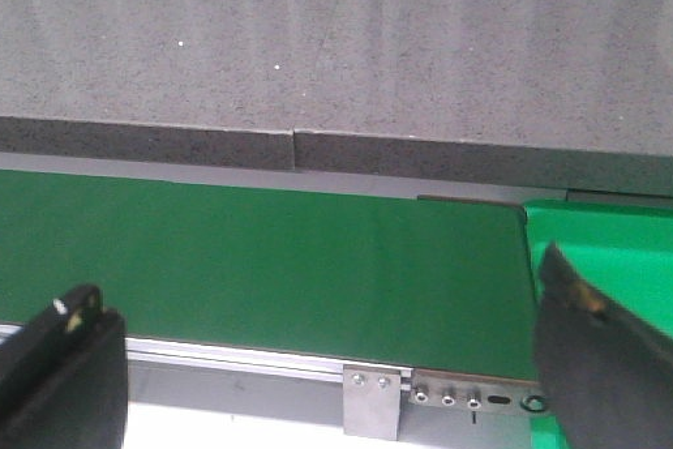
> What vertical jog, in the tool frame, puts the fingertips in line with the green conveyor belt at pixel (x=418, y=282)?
Down by 6.2 inches.
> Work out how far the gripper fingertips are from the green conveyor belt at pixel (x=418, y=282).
12.4 inches.
